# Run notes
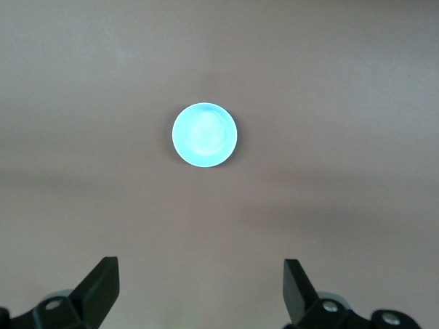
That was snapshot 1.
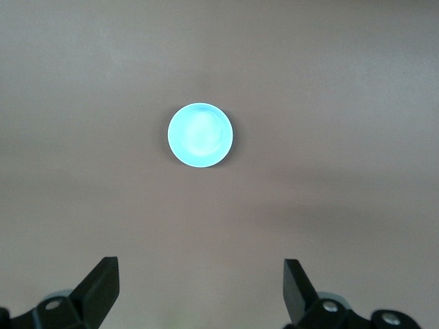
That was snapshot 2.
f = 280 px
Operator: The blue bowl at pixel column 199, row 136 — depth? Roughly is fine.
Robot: 0.56 metres
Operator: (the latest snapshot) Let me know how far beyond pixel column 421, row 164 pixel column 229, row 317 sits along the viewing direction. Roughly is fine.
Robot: 0.09 metres
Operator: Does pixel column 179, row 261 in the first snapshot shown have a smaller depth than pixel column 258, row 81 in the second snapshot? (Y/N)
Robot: N
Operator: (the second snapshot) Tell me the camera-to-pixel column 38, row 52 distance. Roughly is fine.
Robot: 0.53 metres
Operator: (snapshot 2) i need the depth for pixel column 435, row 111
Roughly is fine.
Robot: 0.55 metres
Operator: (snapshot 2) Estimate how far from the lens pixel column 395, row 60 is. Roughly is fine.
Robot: 0.53 metres
